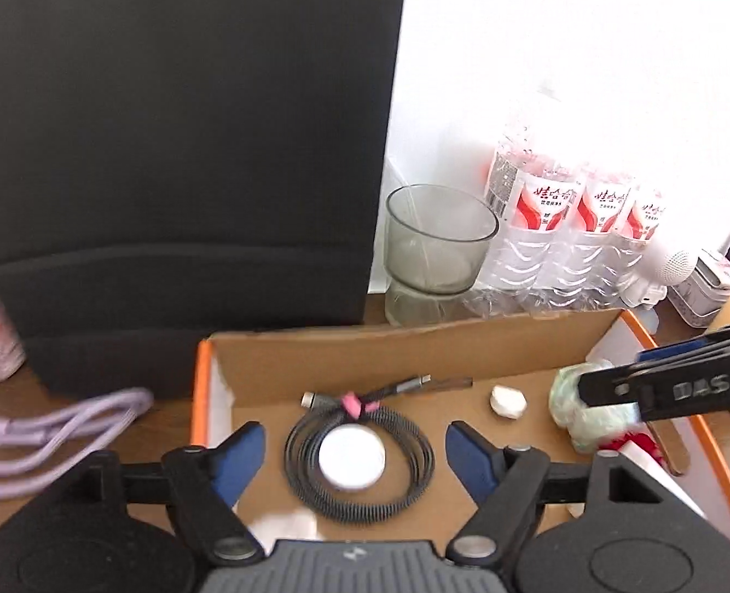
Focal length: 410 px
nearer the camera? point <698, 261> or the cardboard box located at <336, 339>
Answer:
cardboard box located at <336, 339>
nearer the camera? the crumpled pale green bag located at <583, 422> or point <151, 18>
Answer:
point <151, 18>
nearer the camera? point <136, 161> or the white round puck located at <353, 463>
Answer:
point <136, 161>
